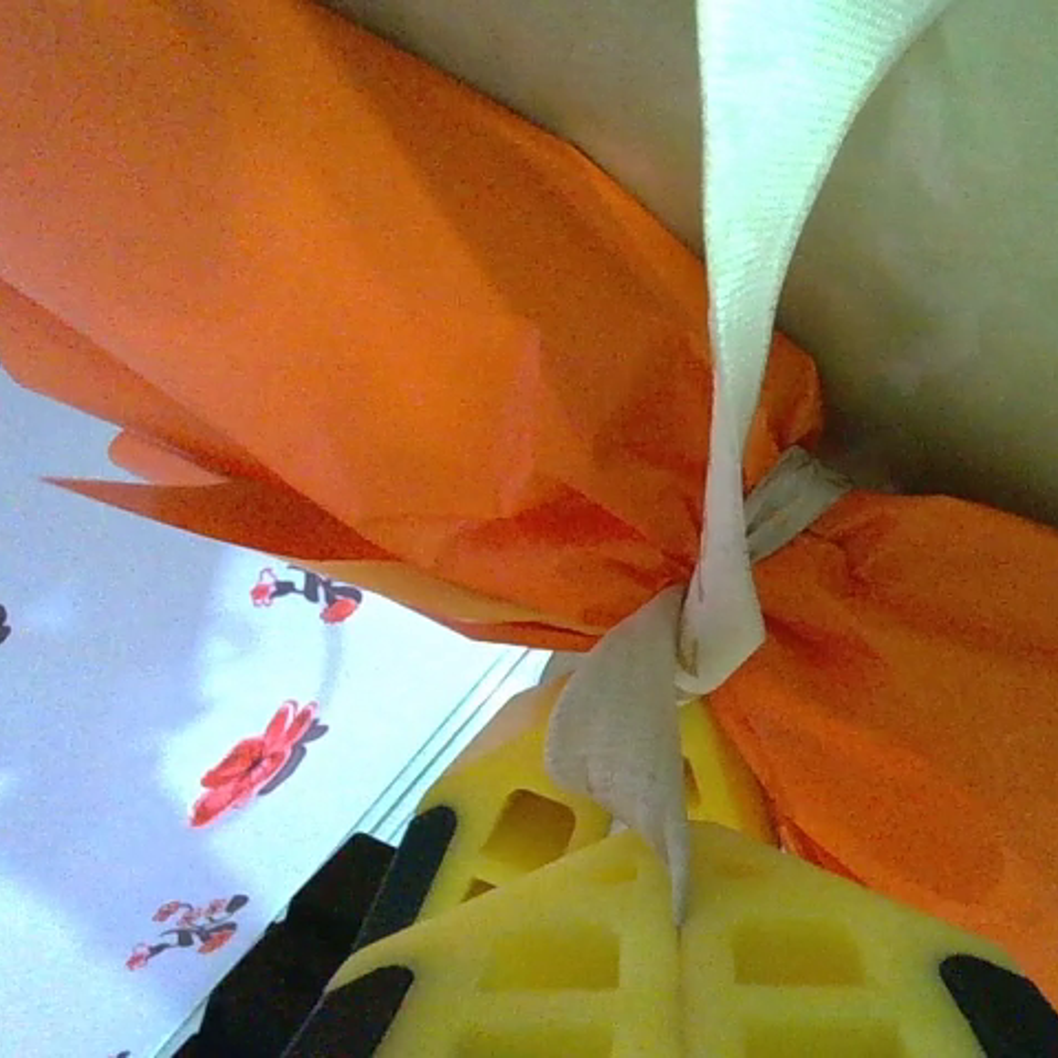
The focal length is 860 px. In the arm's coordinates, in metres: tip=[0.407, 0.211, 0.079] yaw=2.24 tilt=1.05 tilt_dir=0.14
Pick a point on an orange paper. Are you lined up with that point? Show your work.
Orange paper: pixel (393, 351)
Going straight down, the gripper lands at: (974, 489)
Offset right in the image ~ -0.069 m
Offset up in the image ~ -0.002 m
Image right, in the arm's axes = (cos(yaw), sin(yaw)) = (cos(2.24), sin(2.24)) = (-0.620, 0.784)
Image up, in the arm's axes = (-sin(yaw), cos(yaw)) = (-0.784, -0.620)
Move = offset right * image right + offset up * image up = -0.069 * (-0.620, 0.784) + (-0.002) * (-0.784, -0.620) = (0.044, -0.053) m
Target = tip + move = (0.407, 0.211) + (0.044, -0.053) = (0.451, 0.158) m
Distance to move = sqrt(0.044**2 + (-0.053)**2) = 0.069 m
Lined up (within 0.02 m)? 0.069 >= 0.02, so no
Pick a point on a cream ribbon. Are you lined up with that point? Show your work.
Cream ribbon: pixel (790, 67)
Going straight down, the gripper lands at: (974, 489)
Offset right in the image ~ -0.032 m
Offset up in the image ~ 0.046 m
Image right, in the arm's axes = (cos(yaw), sin(yaw)) = (cos(2.24), sin(2.24)) = (-0.620, 0.784)
Image up, in the arm's axes = (-sin(yaw), cos(yaw)) = (-0.784, -0.620)
Move = offset right * image right + offset up * image up = -0.032 * (-0.620, 0.784) + 0.046 * (-0.784, -0.620) = (-0.016, -0.054) m
Target = tip + move = (0.407, 0.211) + (-0.016, -0.054) = (0.391, 0.157) m
Distance to move = sqrt((-0.016)**2 + (-0.054)**2) = 0.056 m
Lined up (within 0.02 m)? 0.056 >= 0.02, so no
